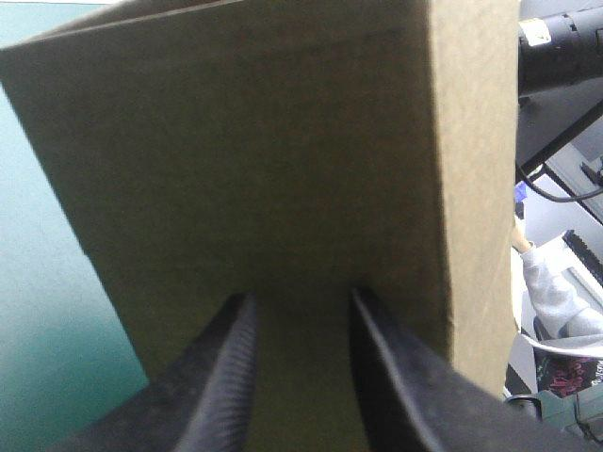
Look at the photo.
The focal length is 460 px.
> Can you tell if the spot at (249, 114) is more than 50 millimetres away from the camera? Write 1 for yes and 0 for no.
1
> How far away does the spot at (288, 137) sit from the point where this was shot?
105 millimetres
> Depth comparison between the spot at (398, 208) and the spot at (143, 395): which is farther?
the spot at (398, 208)
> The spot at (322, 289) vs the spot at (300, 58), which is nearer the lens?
the spot at (300, 58)
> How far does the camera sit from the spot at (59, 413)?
342 millimetres
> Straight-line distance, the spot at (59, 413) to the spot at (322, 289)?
312 millimetres
